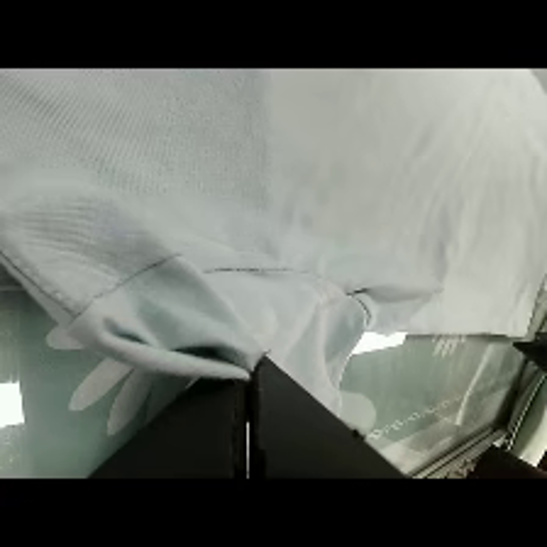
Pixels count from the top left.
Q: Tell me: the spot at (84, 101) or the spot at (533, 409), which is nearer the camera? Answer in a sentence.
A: The spot at (84, 101) is closer to the camera.
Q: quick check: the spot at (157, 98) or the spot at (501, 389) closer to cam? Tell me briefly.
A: The spot at (157, 98), it seems.
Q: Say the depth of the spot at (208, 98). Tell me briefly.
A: 0.195 m, roughly.
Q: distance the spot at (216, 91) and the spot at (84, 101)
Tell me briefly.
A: 0.052 m
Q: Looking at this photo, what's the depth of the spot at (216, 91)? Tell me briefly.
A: Approximately 0.196 m.
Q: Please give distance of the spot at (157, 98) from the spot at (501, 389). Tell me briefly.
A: Roughly 0.578 m.
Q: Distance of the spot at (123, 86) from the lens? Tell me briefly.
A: Looks like 0.168 m.
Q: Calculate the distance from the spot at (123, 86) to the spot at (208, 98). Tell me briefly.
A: Close to 0.035 m.
